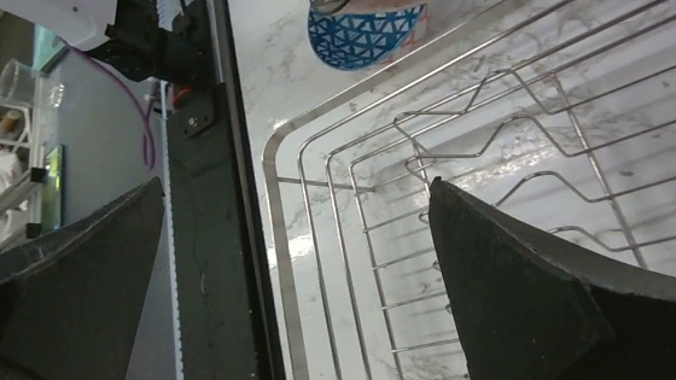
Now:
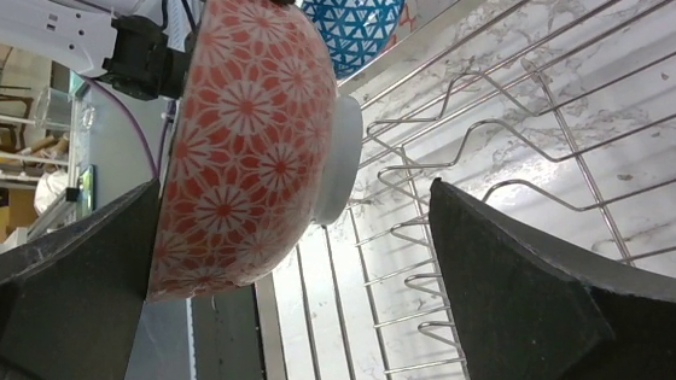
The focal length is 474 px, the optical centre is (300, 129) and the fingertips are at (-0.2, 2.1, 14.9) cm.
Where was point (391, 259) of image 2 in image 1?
[396, 246]
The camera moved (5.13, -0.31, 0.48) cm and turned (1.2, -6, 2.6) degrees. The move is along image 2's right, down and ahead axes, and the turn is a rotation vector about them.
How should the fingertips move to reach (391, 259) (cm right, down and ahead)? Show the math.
Same point in image 1: (396, 246)
Lens distortion: small
Without the rotation = (396, 246) rotated by (-1.2, 6, -2.6) degrees = (455, 254)
Parallax in x = 455 - 391 = 64 px
Pixels from centre = 455 - 300 = 155 px
Depth = (focal length * move right - pixels from centre * move ahead) / parallax = (474 * 5.13 - 155 * 0.48) / 64 = (2431.62 - 74.4) / 64 = 2357.22 / 64 = 36.8 cm
Right of the camera = (x - centre x) * depth / focal length = (391 - 300) * 36.8 / 474 = 7.1 cm
Down from the camera = (y - centre y) * depth / focal length = (259 - 129) * 36.8 / 474 = 10.1 cm
From the fingertips = (right, down, depth) - fingertips = (7.1, 10.1, 36.8) - (-0.2, 2.1, 14.9) = (7.3, 8.0, 21.9) cm
Between the fingers? no
